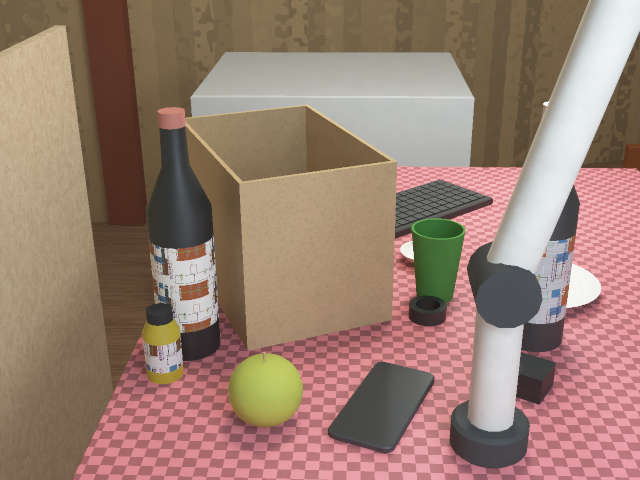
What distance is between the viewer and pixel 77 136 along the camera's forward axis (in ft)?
5.44

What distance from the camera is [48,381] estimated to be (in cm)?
151.5

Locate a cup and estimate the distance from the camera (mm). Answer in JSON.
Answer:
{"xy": [437, 256], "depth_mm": 1081}

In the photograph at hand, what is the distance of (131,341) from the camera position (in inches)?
98.84

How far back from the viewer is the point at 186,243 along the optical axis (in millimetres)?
929

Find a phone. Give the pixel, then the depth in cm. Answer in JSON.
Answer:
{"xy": [382, 407], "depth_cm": 88.7}

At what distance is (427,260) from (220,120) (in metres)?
0.37

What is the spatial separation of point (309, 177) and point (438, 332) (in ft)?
0.89

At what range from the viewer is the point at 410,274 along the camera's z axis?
120.3cm

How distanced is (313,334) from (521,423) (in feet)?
1.03

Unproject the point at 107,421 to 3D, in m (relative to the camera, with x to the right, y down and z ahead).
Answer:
(-0.230, 0.196, 0.881)

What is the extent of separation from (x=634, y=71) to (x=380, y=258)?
3.32 meters

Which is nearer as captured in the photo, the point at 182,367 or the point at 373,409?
the point at 373,409

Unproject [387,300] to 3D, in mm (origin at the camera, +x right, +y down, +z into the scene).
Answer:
(88, 79, 1064)

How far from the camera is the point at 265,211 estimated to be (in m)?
0.95

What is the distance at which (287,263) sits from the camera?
38.81 inches

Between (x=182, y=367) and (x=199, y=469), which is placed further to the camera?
(x=182, y=367)

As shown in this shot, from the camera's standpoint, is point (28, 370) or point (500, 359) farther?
point (28, 370)

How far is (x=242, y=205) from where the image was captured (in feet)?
3.06
